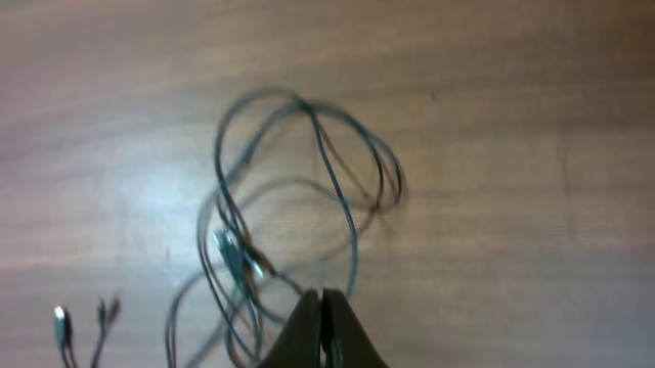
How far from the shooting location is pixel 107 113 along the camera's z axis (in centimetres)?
40.5

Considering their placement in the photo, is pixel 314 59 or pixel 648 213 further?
pixel 314 59

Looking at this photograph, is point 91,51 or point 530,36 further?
point 91,51

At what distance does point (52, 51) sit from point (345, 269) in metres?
0.495

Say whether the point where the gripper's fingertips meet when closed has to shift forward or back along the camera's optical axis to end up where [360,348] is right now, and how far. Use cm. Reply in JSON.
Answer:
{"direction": "back", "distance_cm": 3.4}

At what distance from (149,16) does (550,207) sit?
50.2cm

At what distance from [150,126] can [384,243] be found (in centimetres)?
29.7

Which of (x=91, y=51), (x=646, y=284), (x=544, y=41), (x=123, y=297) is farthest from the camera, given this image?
(x=91, y=51)

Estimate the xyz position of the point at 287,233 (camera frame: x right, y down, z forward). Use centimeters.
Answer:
(-3.6, 4.9, 32.2)

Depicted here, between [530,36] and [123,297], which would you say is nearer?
[530,36]

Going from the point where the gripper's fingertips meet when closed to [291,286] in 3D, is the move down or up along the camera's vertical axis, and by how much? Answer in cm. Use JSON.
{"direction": "down", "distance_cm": 6.2}

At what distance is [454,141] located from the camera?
0.307 meters

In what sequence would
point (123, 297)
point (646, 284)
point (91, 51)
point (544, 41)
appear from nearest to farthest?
point (646, 284) → point (544, 41) → point (123, 297) → point (91, 51)

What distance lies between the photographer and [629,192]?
0.267 m

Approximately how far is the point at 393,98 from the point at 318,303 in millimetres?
282

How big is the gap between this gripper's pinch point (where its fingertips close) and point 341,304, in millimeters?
18

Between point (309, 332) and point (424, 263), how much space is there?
0.244 meters

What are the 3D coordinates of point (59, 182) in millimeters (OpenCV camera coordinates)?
(-320, -1, 398)

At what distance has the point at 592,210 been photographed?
0.887ft

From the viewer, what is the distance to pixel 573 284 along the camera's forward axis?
262mm

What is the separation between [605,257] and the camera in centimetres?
26.1

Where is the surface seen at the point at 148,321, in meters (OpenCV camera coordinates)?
(-0.177, 0.140, 0.333)

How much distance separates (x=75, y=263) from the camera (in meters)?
0.367

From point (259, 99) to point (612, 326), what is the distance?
370mm

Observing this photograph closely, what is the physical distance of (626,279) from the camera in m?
0.255

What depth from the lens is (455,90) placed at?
1.042 ft

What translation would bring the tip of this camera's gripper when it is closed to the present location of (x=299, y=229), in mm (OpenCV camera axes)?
(-24, 10, 226)
